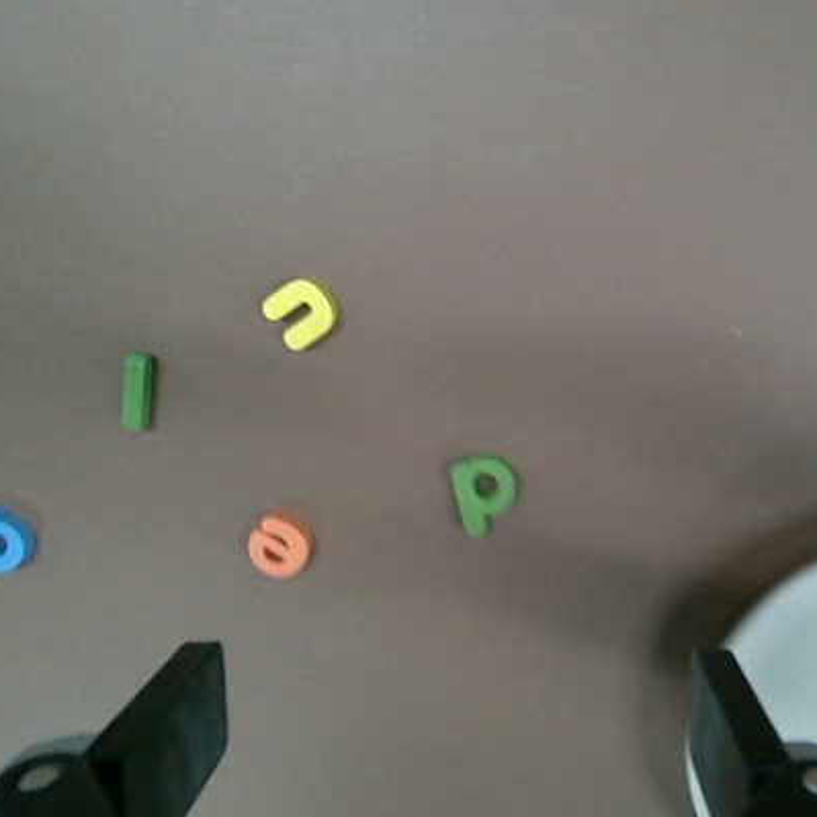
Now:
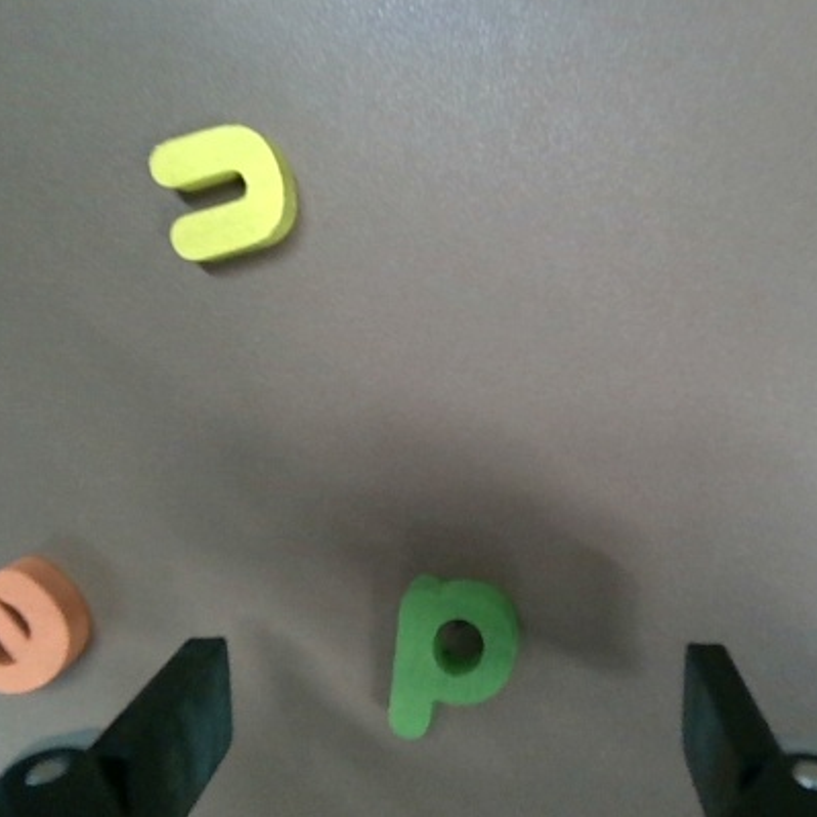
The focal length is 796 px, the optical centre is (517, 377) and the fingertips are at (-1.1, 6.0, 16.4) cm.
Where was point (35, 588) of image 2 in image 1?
[281, 522]
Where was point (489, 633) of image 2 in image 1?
[497, 475]
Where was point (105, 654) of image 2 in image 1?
[323, 543]
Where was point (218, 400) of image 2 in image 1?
[332, 409]
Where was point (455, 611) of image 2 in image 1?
[480, 470]
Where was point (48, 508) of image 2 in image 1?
[271, 485]
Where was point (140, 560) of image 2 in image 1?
[323, 495]
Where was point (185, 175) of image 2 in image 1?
[281, 311]
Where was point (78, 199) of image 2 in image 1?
[233, 337]
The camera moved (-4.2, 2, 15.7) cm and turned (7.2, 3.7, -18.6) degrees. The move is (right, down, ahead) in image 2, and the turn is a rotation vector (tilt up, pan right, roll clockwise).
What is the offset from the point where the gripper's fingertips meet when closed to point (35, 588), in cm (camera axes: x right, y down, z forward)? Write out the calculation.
Same point in image 1: (281, 522)
Lens distortion: small
Without the rotation = (281, 522) rotated by (-7.2, -3.7, 18.6) degrees = (165, 534)
Parallax in x = 165 − 35 = 130 px
Pixels from centre = 165 − 517 = -352 px
Depth = (focal length × move right − pixels from centre × move ahead) ÷ parallax = (796 × (-4.2) − (-352) × 15.7) ÷ 130 = (-3343.2 − (-5526.4)) ÷ 130 = 2183.2 ÷ 130 = 16.8 cm
Right of the camera = (x − centre x) × depth ÷ focal length = (35 − 517) × 16.8 ÷ 796 = -10.2 cm
Down from the camera = (y − centre y) × depth ÷ focal length = (588 − 377) × 16.8 ÷ 796 = 4.5 cm
From the fingertips = (right, down, depth) − fingertips = (-10.2, 4.5, 16.8) − (-1.1, 6.0, 16.4) = (-9.1, -1.5, 0.4) cm
Would the fingertips close on that exact spot? no
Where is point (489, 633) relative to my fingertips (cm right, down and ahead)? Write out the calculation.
Same point in image 1: (497, 475)
Lens distortion: small
Without the rotation = (497, 475) rotated by (-7.2, -3.7, 18.6) degrees = (398, 557)
Parallax in x = 398 − 489 = -91 px
Pixels from centre = 398 − 517 = -119 px
Depth = (focal length × move right − pixels from centre × move ahead) ÷ parallax = (796 × (-4.2) − (-119) × 15.7) ÷ (-91) = (-3343.2 − (-1868.3)) ÷ (-91) = -1474.9 ÷ (-91) = 16.2 cm
Right of the camera = (x − centre x) × depth ÷ focal length = (489 − 517) × 16.2 ÷ 796 = -0.6 cm
Down from the camera = (y − centre y) × depth ÷ focal length = (633 − 377) × 16.2 ÷ 796 = 5.2 cm
From the fingertips = (right, down, depth) − fingertips = (-0.6, 5.2, 16.2) − (-1.1, 6.0, 16.4) = (0.5, -0.8, -0.2) cm
Would the fingertips close on that exact spot? yes
